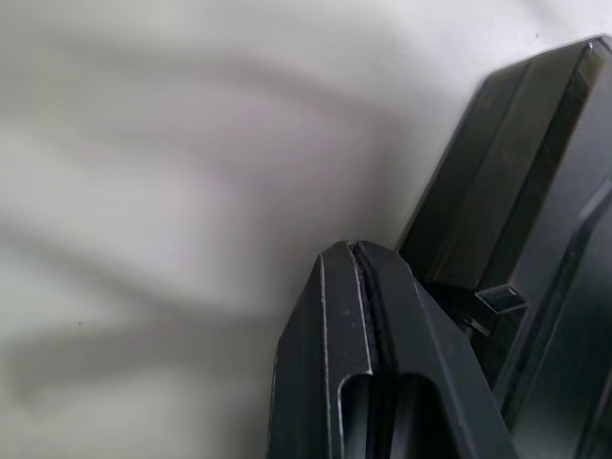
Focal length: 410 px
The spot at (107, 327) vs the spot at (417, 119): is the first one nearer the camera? Yes
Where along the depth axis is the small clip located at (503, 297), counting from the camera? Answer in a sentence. The distance from the camera to the small clip located at (503, 297) comes out to 3.0 in.
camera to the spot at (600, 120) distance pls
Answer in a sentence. The z-distance from the camera to the spot at (600, 120) is 3.5 in.
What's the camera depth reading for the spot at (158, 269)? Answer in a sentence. Relative to the camera, the spot at (158, 269) sits at a depth of 3.2 in.
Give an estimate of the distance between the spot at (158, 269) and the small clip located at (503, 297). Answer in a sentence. The segment joining the spot at (158, 269) and the small clip located at (503, 297) has a length of 2.6 in.
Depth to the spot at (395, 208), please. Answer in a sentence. From the viewpoint of this photo, the spot at (395, 208) is 4.3 in away.
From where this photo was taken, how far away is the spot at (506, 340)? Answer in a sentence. Along the camera's viewing axis, the spot at (506, 340) is 3.0 in out.
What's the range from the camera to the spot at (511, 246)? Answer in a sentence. The depth of the spot at (511, 246) is 3.0 in.
